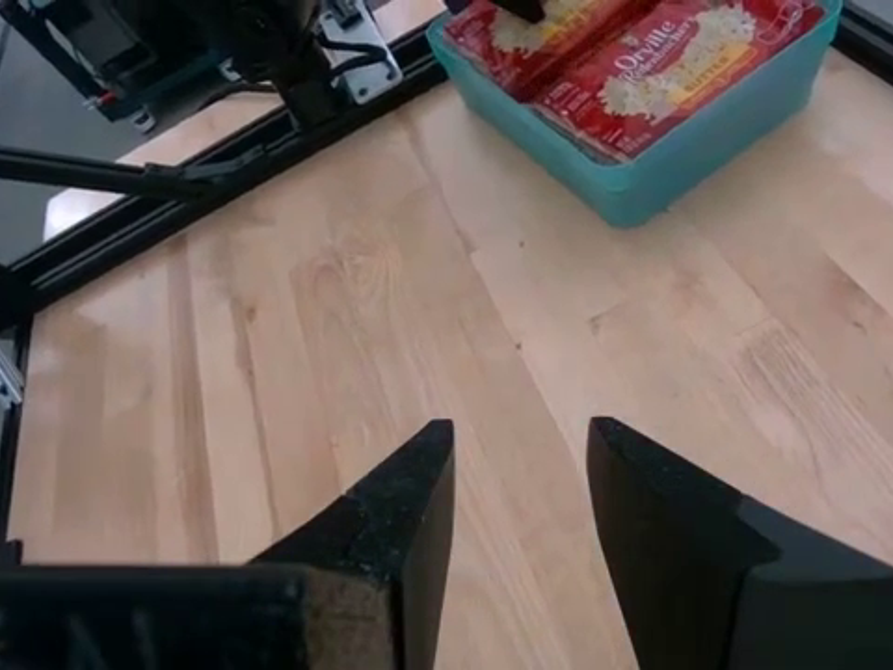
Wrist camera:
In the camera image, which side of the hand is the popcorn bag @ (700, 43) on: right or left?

right

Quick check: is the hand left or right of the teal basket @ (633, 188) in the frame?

left

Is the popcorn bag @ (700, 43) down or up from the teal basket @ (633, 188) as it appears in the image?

up

